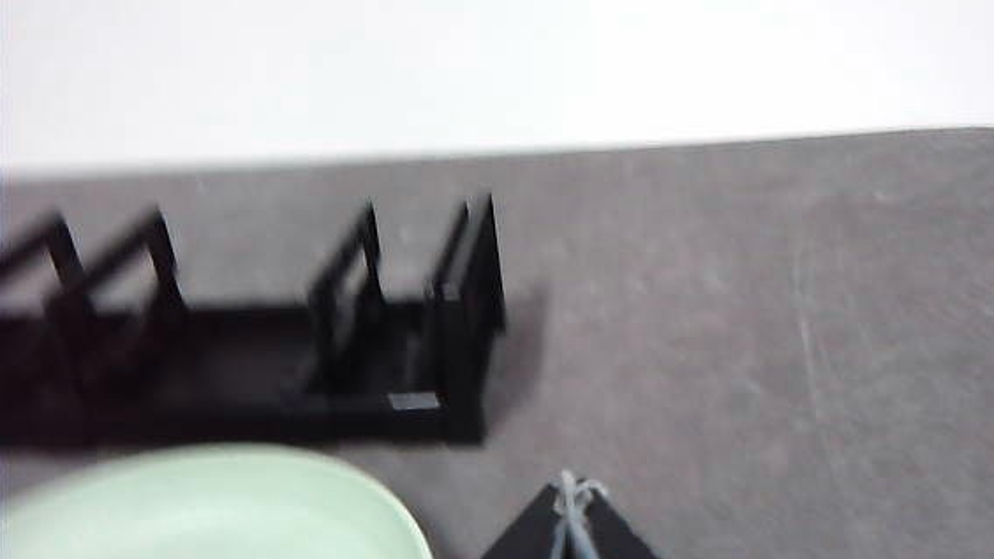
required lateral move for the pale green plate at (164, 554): left
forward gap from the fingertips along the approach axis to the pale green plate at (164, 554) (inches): 6
